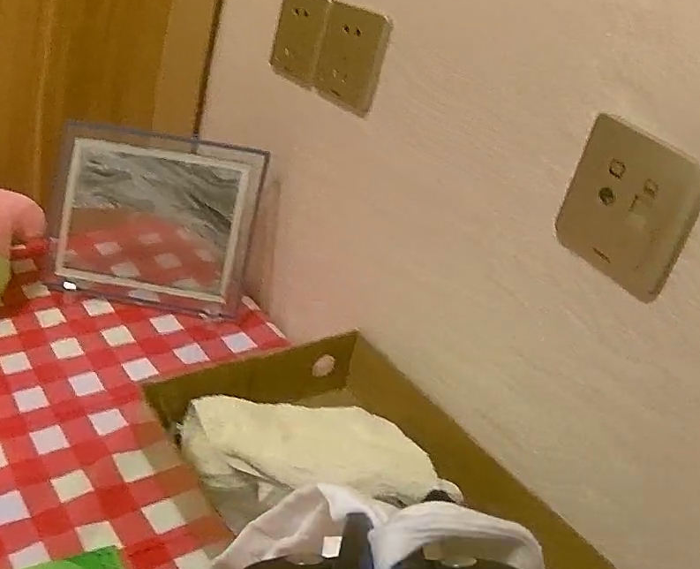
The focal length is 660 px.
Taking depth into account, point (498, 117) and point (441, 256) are 11.9 centimeters apart.
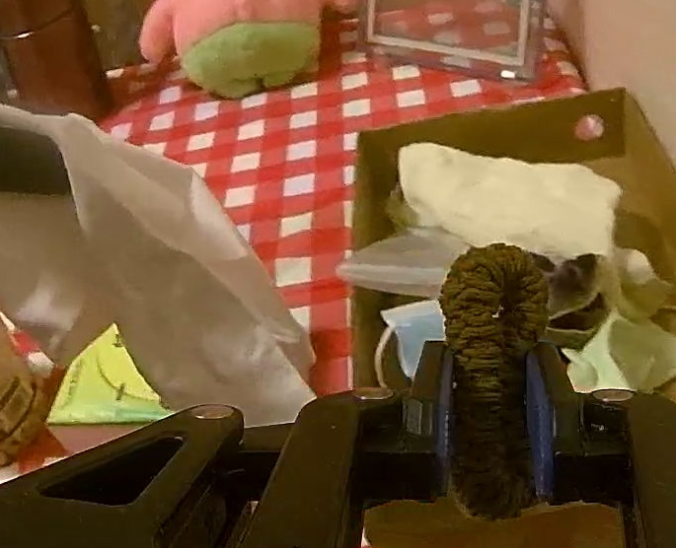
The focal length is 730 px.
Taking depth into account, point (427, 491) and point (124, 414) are 31.5 centimeters apart.
